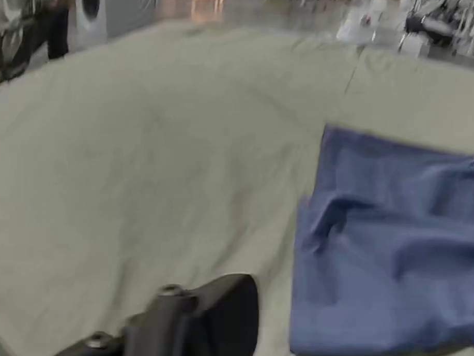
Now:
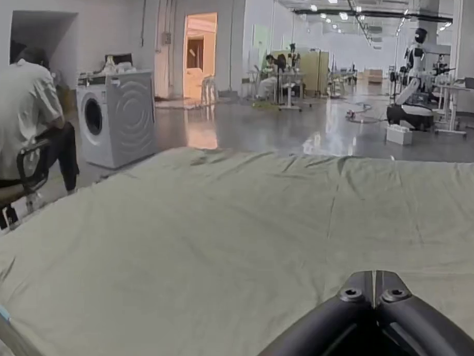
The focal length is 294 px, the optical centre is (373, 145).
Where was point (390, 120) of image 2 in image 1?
[408, 29]
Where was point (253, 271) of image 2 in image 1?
[230, 151]
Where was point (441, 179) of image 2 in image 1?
[473, 87]
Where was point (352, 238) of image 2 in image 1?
[372, 127]
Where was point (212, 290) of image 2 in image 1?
[167, 173]
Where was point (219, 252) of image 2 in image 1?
[191, 124]
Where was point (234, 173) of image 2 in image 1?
[232, 44]
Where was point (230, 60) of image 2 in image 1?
out of view
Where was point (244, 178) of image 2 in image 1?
[242, 49]
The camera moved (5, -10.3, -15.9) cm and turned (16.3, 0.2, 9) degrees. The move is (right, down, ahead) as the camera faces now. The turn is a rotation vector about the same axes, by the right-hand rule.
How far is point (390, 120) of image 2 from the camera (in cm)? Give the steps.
In image 1: (408, 29)
Lens distortion: too large to triangulate
Depth by eye ≈ 441.0 cm
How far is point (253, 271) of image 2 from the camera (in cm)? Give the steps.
In image 1: (230, 151)
Lens distortion: too large to triangulate
Depth by eye ≈ 50.3 cm
